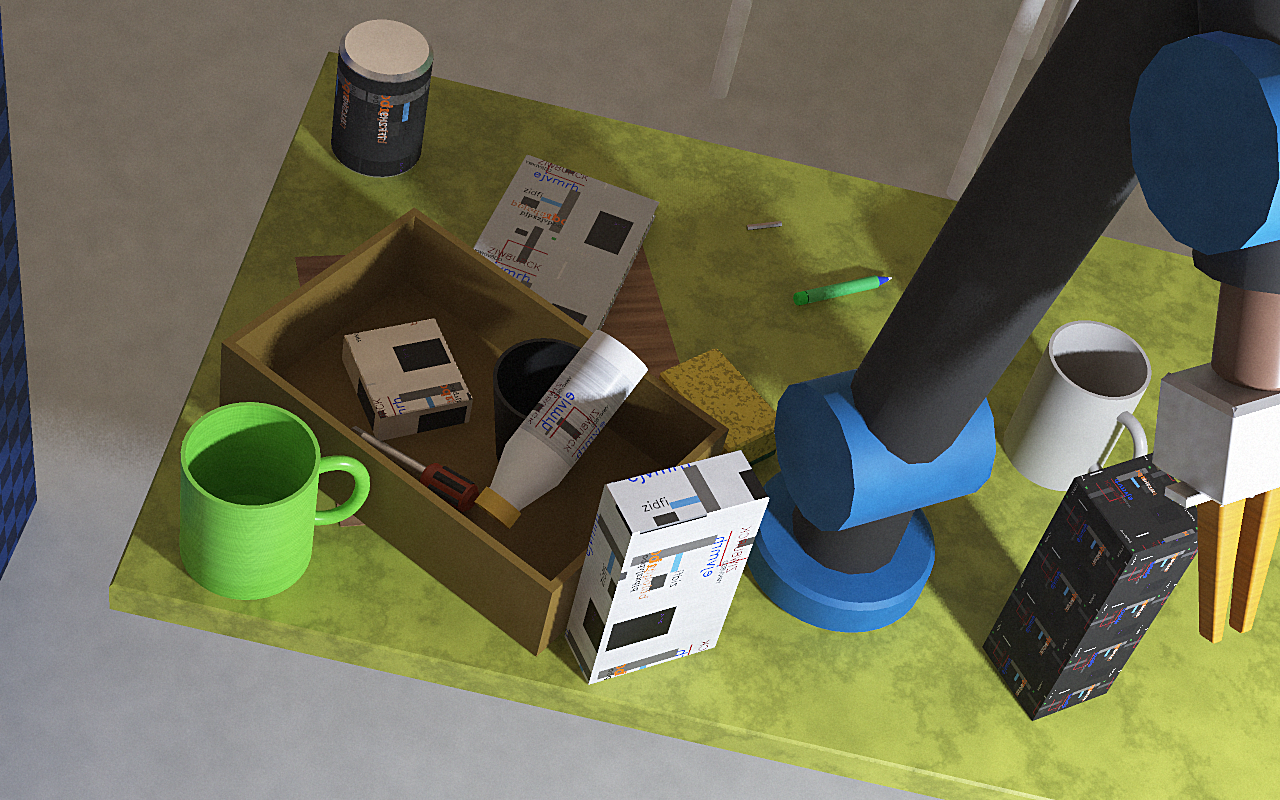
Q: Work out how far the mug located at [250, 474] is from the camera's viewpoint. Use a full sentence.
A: The camera is separated from the mug located at [250, 474] by 139 cm.
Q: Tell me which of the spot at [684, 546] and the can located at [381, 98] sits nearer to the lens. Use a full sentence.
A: Between the can located at [381, 98] and the spot at [684, 546], the nearer to the camera turns out to be the spot at [684, 546].
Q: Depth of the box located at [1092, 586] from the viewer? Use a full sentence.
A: The camera's distance to the box located at [1092, 586] comes out to 131 cm.
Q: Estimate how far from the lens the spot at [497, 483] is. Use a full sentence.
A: From where the picture was taken, the spot at [497, 483] is about 135 cm away.
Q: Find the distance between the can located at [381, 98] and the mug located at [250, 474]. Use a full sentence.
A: Measured point to point, the can located at [381, 98] and the mug located at [250, 474] are 35 cm apart.
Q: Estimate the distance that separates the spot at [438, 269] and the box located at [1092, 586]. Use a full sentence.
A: The distance from the spot at [438, 269] to the box located at [1092, 586] is 55 cm.
